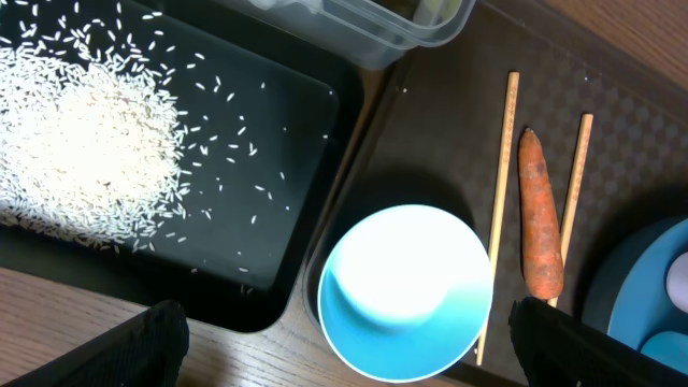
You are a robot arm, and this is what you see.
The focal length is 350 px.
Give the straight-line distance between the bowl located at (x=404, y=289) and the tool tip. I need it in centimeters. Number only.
17.5
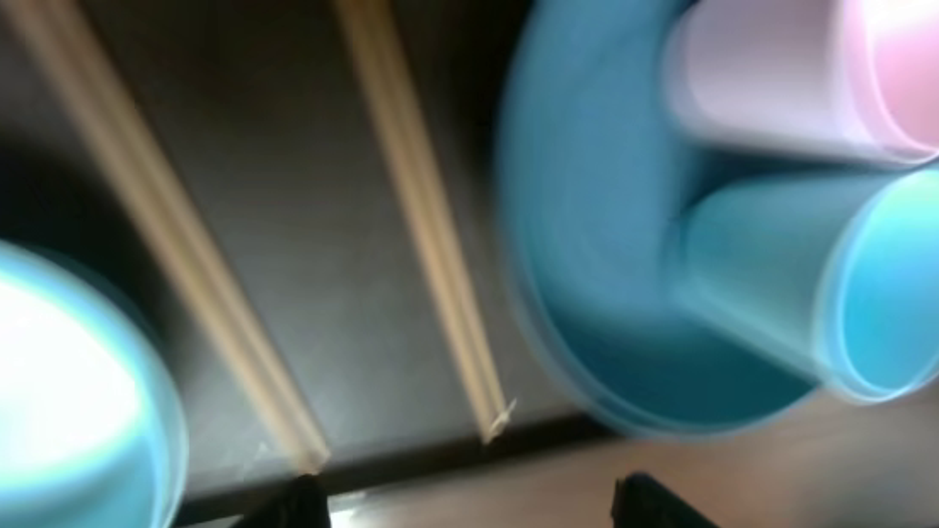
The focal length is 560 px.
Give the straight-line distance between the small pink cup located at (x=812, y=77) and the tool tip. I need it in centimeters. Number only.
15.4
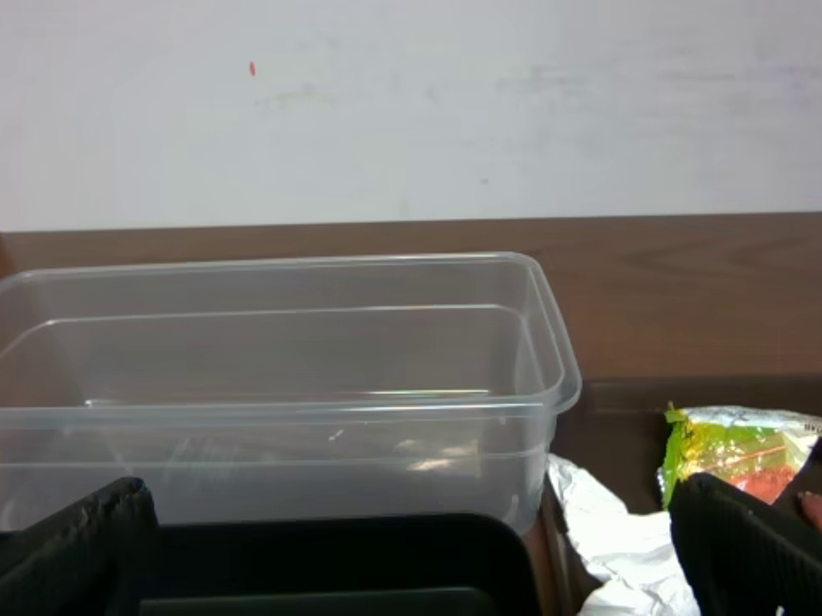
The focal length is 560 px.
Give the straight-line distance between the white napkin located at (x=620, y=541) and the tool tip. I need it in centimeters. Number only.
19.7
